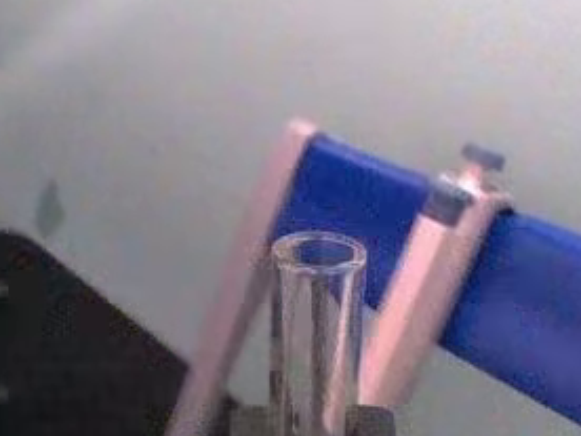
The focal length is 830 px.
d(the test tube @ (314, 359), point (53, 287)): 74.7 cm.
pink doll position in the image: Not in view.
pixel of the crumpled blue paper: No crumpled blue paper in view.
